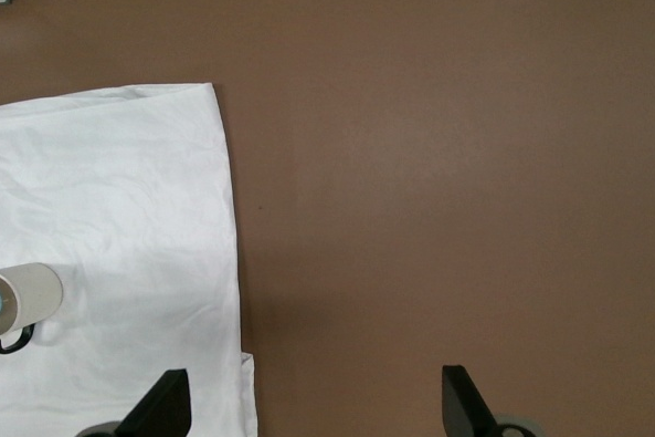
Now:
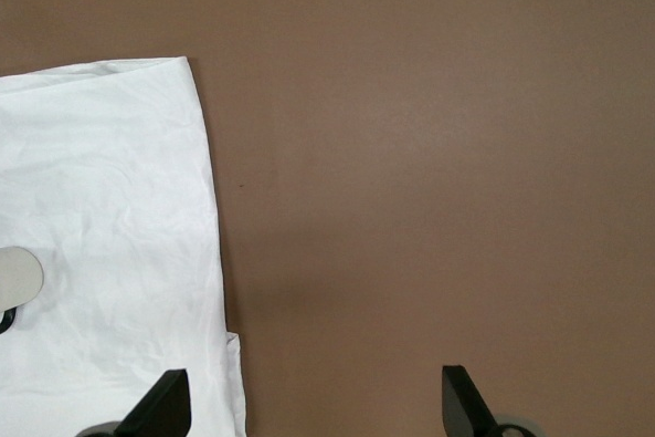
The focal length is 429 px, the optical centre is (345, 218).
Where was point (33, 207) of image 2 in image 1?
[57, 224]
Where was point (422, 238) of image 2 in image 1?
[436, 262]
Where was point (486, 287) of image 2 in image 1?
[499, 311]
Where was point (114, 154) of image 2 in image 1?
[138, 174]
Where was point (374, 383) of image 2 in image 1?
[387, 406]
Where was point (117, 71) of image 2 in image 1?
[145, 95]
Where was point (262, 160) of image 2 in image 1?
[281, 184]
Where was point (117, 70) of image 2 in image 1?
[145, 94]
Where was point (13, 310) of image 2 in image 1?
[32, 326]
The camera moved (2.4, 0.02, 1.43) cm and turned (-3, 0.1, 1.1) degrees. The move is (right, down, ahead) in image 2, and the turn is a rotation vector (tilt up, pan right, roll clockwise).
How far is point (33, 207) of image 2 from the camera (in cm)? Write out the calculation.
Match in image 1: (57, 224)
Lens distortion: small
Without the rotation = (57, 224) rotated by (3, -0.1, -1.1) degrees = (56, 207)
Disparity in x = 56 - 33 = 23 px
Pixels from centre = 56 - 345 = -289 px
Depth = (focal length * move right - pixels from centre * move ahead) / disparity = (429 * 2.4 - (-289) * 1.43) / 23 = (1029.6 - (-413.27)) / 23 = 1442.87 / 23 = 62.7 cm
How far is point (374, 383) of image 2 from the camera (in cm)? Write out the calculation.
Match in image 1: (387, 406)
Lens distortion: small
Without the rotation = (387, 406) rotated by (3, -0.1, -1.1) degrees = (389, 379)
Disparity in x = 389 - 374 = 15 px
Pixels from centre = 389 - 345 = 44 px
Depth = (focal length * move right - pixels from centre * move ahead) / disparity = (429 * 2.4 - 44 * 1.43) / 15 = (1029.6 - 62.92) / 15 = 966.68 / 15 = 64.4 cm
